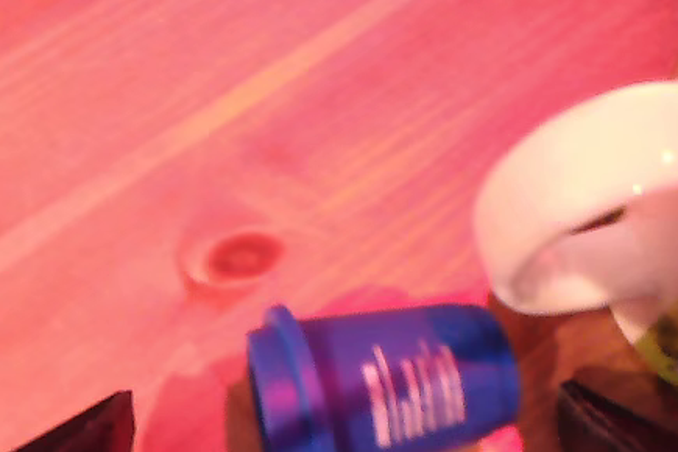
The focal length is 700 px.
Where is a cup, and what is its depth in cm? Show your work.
Pixel: (365, 395)
Edge pixels: (259, 420), (516, 371)
Size in the image = √((516 - 259)² + (420 - 371)²) = 262 px
Physical size ≈ 4.5 cm
Distance = focal length × physical size / size in the image = 700 × 4.5 / 262 = 12.0 cm
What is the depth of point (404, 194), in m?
0.160
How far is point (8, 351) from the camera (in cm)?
14.8
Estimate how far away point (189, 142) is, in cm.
16.8
